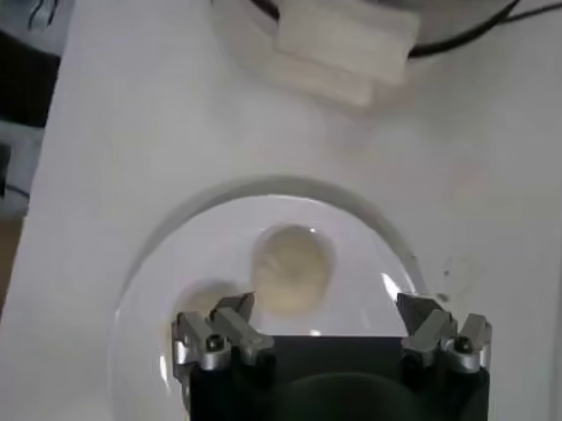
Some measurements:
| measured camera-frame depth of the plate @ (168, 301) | 37.6 cm |
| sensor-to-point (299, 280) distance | 39.2 cm |
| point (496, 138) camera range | 42.4 cm |
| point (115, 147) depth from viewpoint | 39.5 cm |
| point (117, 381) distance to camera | 36.3 cm |
